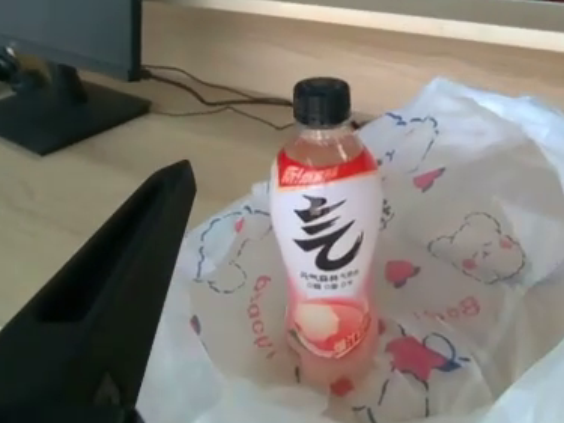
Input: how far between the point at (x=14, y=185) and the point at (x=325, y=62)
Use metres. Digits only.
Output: 0.409
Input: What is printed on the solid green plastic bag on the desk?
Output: The bag is whitish and translucent rather than solid green, and it's printed with cartoon outlines, hearts and lettering.
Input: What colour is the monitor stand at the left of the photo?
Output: Black
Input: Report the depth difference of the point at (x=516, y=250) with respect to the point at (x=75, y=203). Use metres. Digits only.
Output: -0.175
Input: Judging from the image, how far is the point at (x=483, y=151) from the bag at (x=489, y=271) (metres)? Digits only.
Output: 0.095
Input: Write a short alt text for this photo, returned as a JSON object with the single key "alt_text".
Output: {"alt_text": "A bottled drink with a large black character on its label, in front of a printed plastic bag on a desk, with part of a monitor behind."}
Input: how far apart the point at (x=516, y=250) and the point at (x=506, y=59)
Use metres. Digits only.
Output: 0.272
